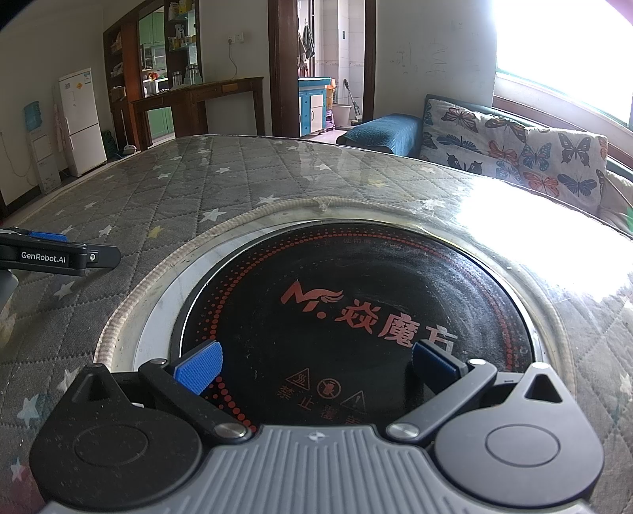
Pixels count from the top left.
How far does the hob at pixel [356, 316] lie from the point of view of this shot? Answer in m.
Roughly 0.174 meters from the viewpoint.
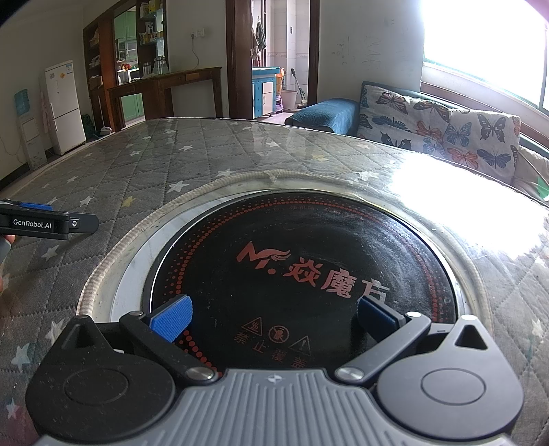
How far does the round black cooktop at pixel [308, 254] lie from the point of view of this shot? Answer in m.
Roughly 0.191 meters from the viewpoint.
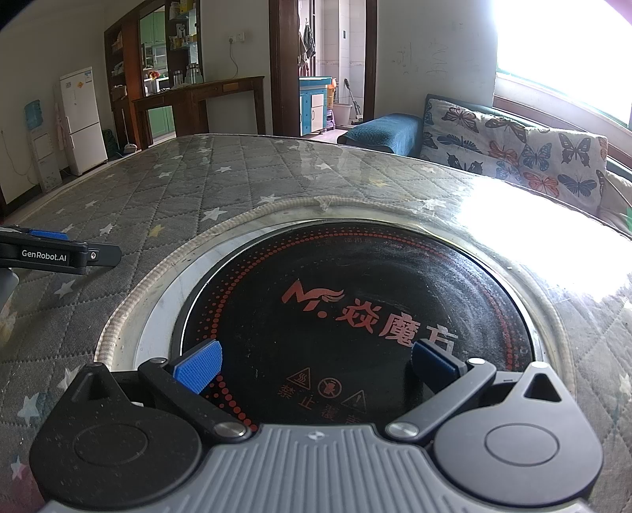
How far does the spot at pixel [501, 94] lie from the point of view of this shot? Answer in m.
Roughly 1.626 meters from the viewpoint.
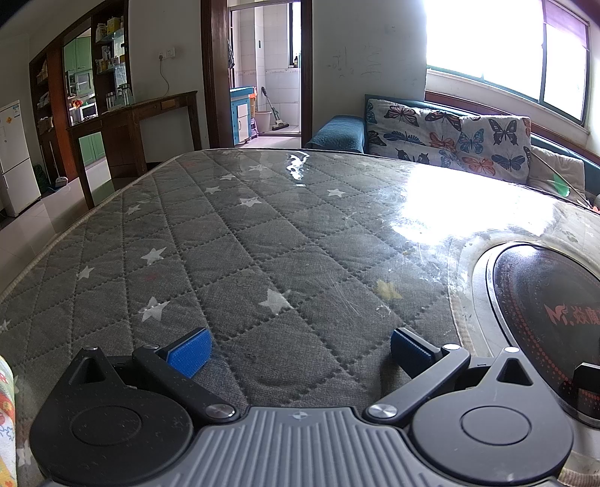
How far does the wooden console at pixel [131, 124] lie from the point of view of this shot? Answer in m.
Roughly 1.286 meters from the viewpoint.
